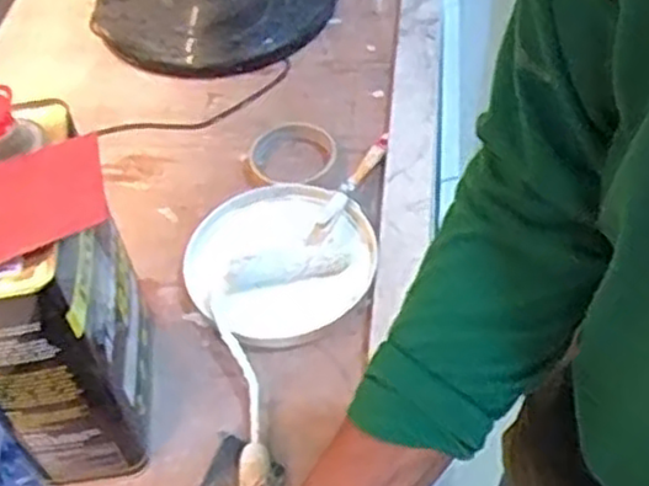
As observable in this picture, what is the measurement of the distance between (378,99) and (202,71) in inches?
8.07

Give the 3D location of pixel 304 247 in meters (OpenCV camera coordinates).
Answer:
(-0.018, 0.004, 0.770)

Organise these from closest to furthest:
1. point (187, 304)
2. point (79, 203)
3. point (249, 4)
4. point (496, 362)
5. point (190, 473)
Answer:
point (496, 362), point (79, 203), point (190, 473), point (187, 304), point (249, 4)

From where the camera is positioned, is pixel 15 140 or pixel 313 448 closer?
pixel 15 140

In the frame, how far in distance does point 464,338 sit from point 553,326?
0.049m

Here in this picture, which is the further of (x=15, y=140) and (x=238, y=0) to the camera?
(x=238, y=0)

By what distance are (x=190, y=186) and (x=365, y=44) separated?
277mm

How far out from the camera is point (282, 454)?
0.667m

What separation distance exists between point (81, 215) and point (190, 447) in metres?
0.244

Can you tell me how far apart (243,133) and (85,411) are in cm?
40.3

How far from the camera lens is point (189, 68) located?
0.961 metres

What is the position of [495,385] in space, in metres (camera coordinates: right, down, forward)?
(0.095, 0.079, 0.468)

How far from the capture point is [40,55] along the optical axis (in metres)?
1.031

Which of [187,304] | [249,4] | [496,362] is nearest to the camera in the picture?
[496,362]

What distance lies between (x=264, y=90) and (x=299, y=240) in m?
0.244

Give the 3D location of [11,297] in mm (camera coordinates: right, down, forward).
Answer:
(-178, 31, 487)

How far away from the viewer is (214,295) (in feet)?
2.497

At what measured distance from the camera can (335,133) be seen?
2.900ft

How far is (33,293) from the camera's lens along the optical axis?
19.04 inches

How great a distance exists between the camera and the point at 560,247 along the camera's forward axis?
0.451 meters

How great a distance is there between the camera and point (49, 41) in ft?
3.422

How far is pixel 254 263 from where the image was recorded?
2.478 ft
